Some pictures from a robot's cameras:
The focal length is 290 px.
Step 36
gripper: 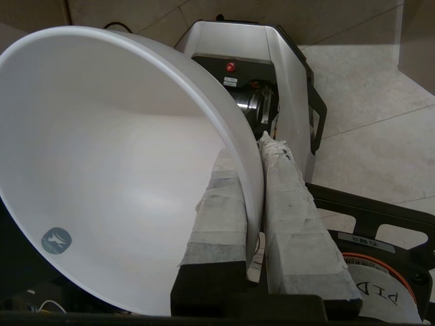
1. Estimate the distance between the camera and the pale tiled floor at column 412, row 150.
98.9 centimetres.
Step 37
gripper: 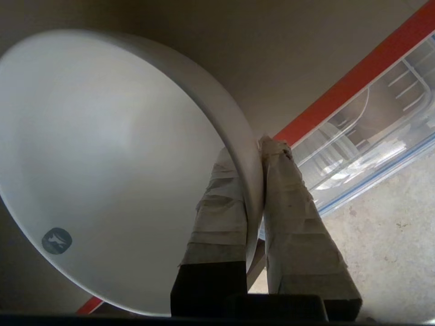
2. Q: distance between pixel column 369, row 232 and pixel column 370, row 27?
Best guess: 58.2 centimetres.
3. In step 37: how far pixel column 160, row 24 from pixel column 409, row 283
It's about 68.3 centimetres.
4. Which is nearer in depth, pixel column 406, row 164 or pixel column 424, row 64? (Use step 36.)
The closer one is pixel column 424, row 64.
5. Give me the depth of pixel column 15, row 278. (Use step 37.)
The camera is 35.0 centimetres from pixel column 15, row 278.
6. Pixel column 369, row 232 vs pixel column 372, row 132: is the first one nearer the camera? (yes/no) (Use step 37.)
no
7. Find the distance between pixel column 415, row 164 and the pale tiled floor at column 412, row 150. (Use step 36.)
Looks like 5.8 centimetres.
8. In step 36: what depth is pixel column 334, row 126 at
Somewhere near 105.5 centimetres.
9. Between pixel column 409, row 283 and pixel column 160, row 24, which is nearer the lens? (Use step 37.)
Pixel column 160, row 24 is nearer.
